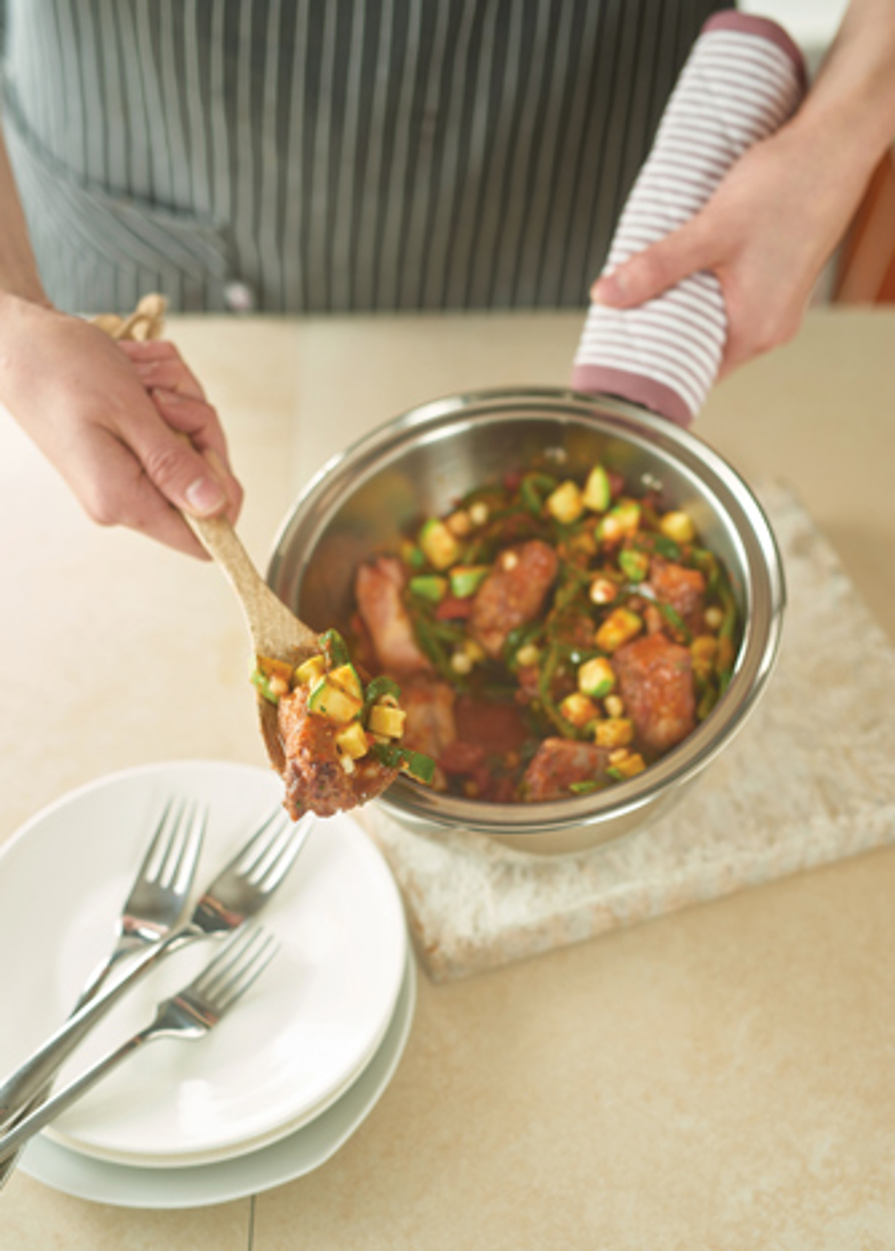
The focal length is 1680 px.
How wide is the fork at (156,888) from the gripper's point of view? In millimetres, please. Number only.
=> 24
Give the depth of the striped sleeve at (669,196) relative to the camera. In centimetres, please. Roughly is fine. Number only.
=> 85
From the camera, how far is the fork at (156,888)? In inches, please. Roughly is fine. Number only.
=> 29
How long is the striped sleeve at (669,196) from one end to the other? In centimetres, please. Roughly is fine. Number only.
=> 20
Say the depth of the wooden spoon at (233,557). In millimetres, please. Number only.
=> 738
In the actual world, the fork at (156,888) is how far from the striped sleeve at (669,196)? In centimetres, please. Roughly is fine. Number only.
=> 43
